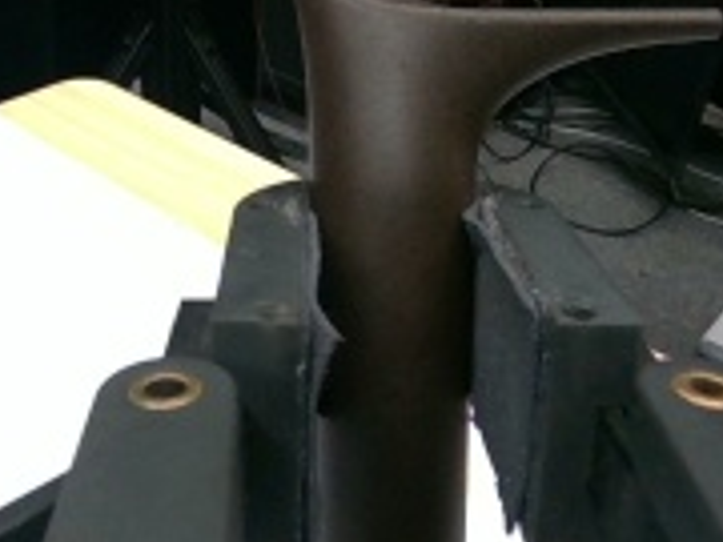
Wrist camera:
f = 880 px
As for the point at (431, 455) and the point at (560, 142), the farther away is the point at (560, 142).
Along the depth axis, the point at (14, 186) lies beyond the point at (174, 303) by 59 millimetres.
The distance from the camera to the point at (383, 122) is 90 millimetres.
Looking through the camera, the point at (596, 142) is about 1907 millimetres away.
The z-distance from the camera to the point at (391, 435) is 97 millimetres.
Measured point to point, the point at (174, 303) and the point at (596, 142) are 1673 millimetres apart.
